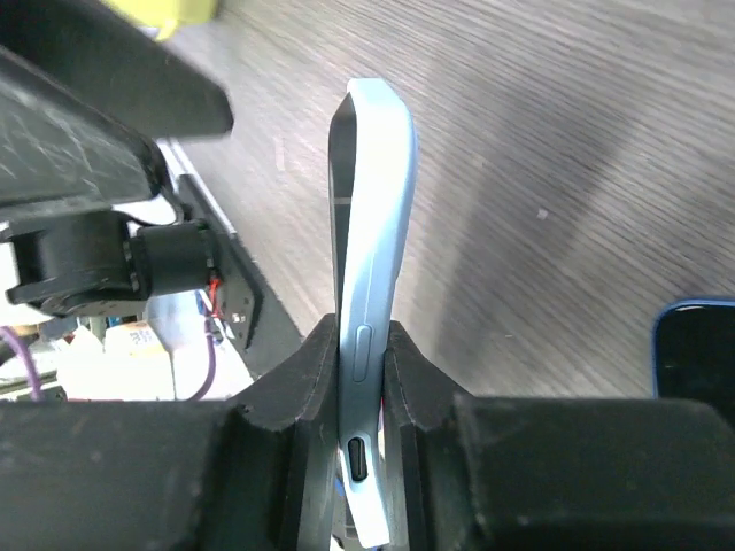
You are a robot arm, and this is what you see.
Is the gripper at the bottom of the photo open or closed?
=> Closed on an object.
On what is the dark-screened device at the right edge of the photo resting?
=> On the grey wood-grain table.
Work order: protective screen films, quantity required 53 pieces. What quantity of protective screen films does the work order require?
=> The work order requires 53 pieces.
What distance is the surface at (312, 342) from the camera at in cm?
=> roughly 11.5 cm
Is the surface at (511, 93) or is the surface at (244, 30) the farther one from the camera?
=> the surface at (244, 30)
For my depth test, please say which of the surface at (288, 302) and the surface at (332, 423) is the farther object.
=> the surface at (288, 302)
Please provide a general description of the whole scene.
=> A dark gripper holds a light-blue phone, seen edge-on, above a grey wood-grain table. Another device with a black screen and a blue edge lies at the right. Black mechanical parts and a cluttered, bright background are visible at the left.
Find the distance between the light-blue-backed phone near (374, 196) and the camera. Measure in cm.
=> roughly 9.0 cm
